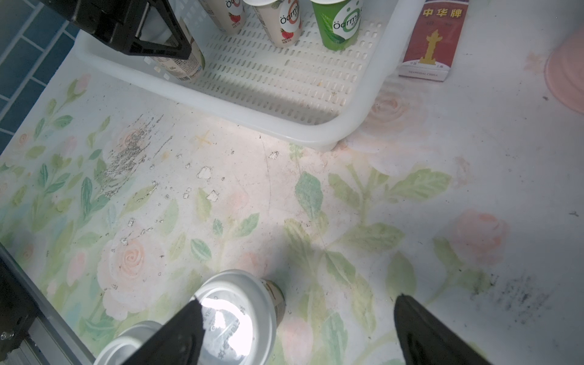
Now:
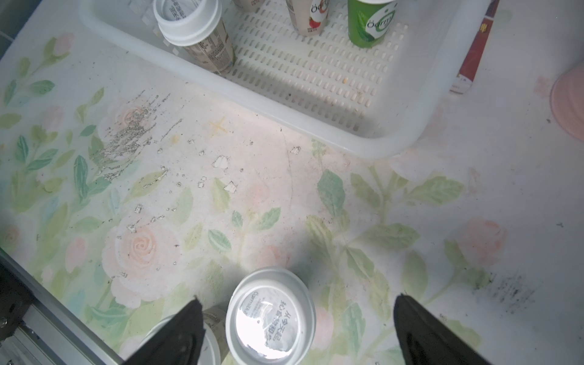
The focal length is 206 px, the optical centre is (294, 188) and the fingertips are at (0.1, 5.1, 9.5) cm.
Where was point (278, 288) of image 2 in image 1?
[234, 291]
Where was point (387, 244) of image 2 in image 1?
[369, 245]
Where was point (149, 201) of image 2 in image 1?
[140, 214]
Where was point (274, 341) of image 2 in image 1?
[232, 350]
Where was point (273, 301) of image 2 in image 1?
[231, 305]
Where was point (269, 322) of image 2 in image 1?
[226, 329]
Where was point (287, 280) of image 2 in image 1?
[246, 283]
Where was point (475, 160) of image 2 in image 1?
[462, 148]
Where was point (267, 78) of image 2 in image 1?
[247, 90]
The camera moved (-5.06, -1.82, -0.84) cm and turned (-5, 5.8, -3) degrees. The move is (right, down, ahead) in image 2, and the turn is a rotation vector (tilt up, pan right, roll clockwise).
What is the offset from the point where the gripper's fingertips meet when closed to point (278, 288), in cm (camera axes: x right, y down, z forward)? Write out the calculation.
Same point in image 1: (234, 291)
Lens distortion: small
Corrected for the turn = (234, 291) rotated by (5, -5.8, 3) degrees = (209, 269)
Parallax in x = 209 − 278 = -69 px
Pixels from centre = 209 − 294 = -85 px
Depth = (focal length × move right − pixels from centre × move ahead) ÷ parallax = (206 × (-5.06) − (-85) × (-0.84)) ÷ (-69) = (-1042.36 − 71.4) ÷ (-69) = -1113.76 ÷ (-69) = 16.1 cm
Right of the camera ≈ -1.3 cm
Down from the camera ≈ 7.3 cm
Offset = (right, down, depth) − fingertips = (-1.3, 7.3, 16.1) − (0.1, 5.1, 9.5) = (-1.4, 2.2, 6.6) cm
Between the fingers? no
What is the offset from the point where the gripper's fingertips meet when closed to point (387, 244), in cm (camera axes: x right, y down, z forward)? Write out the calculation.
Same point in image 1: (369, 245)
Lens distortion: small
Corrected for the turn = (369, 245) rotated by (5, -5.8, 3) degrees = (342, 228)
Parallax in x = 342 − 387 = -45 px
Pixels from centre = 342 − 294 = 48 px
Depth = (focal length × move right − pixels from centre × move ahead) ÷ parallax = (206 × (-5.06) − 48 × (-0.84)) ÷ (-45) = (-1042.36 − (-40.32)) ÷ (-45) = -1002.04 ÷ (-45) = 22.3 cm
Right of the camera ≈ 10.0 cm
Down from the camera ≈ 5.6 cm
Offset = (right, down, depth) − fingertips = (10.0, 5.6, 22.3) − (0.1, 5.1, 9.5) = (9.9, 0.5, 12.8) cm
Between the fingers? no
